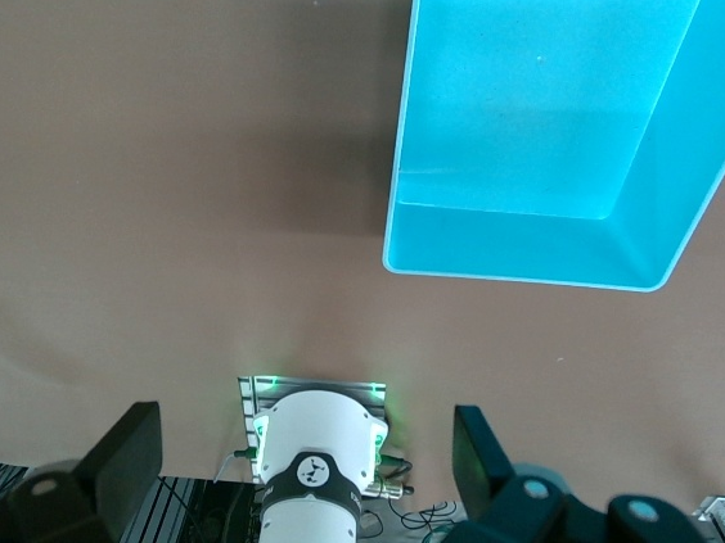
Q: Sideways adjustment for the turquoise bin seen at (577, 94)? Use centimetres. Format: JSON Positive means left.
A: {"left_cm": -21.5}
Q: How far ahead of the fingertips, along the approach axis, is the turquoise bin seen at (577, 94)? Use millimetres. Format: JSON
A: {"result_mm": 282}
